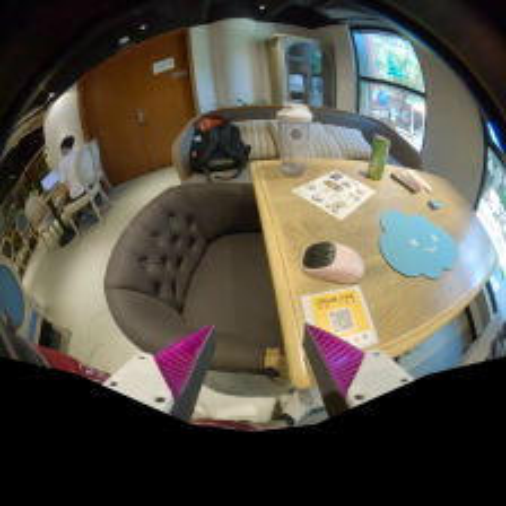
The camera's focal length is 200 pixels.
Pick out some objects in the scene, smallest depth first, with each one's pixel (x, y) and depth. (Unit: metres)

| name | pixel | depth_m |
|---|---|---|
| yellow QR code card | [344, 312] | 0.259 |
| pink computer mouse | [330, 260] | 0.288 |
| clear plastic bottle | [294, 120] | 0.404 |
| green can | [380, 147] | 0.447 |
| white printed paper | [339, 195] | 0.461 |
| brown leather armchair | [190, 260] | 0.682 |
| black backpack | [217, 145] | 1.142 |
| striped cushion | [353, 145] | 1.150 |
| striped cushion | [319, 145] | 1.158 |
| striped cushion | [256, 134] | 1.247 |

